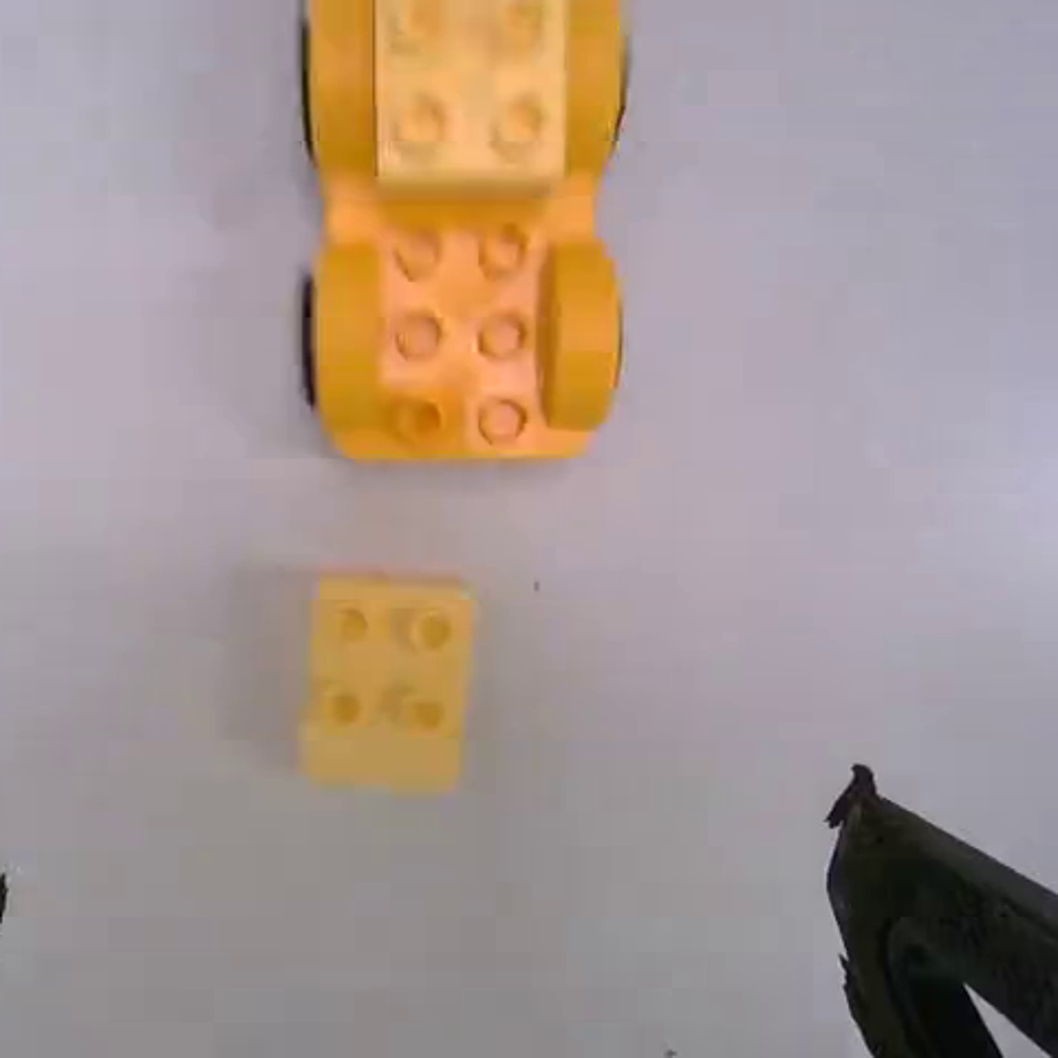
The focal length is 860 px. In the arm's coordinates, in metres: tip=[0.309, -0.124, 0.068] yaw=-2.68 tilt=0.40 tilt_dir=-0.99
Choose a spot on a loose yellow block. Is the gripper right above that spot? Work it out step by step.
Loose yellow block: pixel (386, 691)
Where the gripper would land: (432, 680)
Gap right in the picture ≈ -0.009 m
Gap up in the picture ≈ -0.002 m
Picture right, in the arm's axes = (cos(yaw), sin(yaw)) = (cos(-2.68), sin(-2.68)) = (-0.895, -0.445)
Picture up, in the arm's axes = (-sin(yaw), cos(yaw)) = (0.445, -0.895)
Move = gap right × picture right + gap up × picture up = -0.009 × (-0.895, -0.445) + (-0.002) × (0.445, -0.895) = (0.007, 0.006) m
Goal = tip + move = (0.309, -0.124) + (0.007, 0.006) = (0.316, -0.118) m
Length of the move = √(0.007² + 0.006²) = 0.009 m
Lined up (within 0.02 m)? 0.009 < 0.02, so yes
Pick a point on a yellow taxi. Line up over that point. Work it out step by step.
Yellow taxi: pixel (461, 355)
Where the gripper would land: (432, 680)
Gap right in the picture ≈ 0.007 m
Gap up in the picture ≈ 0.065 m
Picture right, in the arm's axes = (cos(yaw), sin(yaw)) = (cos(-2.68), sin(-2.68)) = (-0.895, -0.445)
Picture up, in the arm's axes = (-sin(yaw), cos(yaw)) = (0.445, -0.895)
Move = gap right × picture right + gap up × picture up = 0.007 × (-0.895, -0.445) + 0.065 × (0.445, -0.895) = (0.023, -0.061) m
Goal = tip + move = (0.309, -0.124) + (0.023, -0.061) = (0.332, -0.185) m
Length of the move = √(0.023² + (-0.061)²) = 0.065 m
Lined up before moving (within 0.02 m)? 0.065 ≥ 0.02, so no
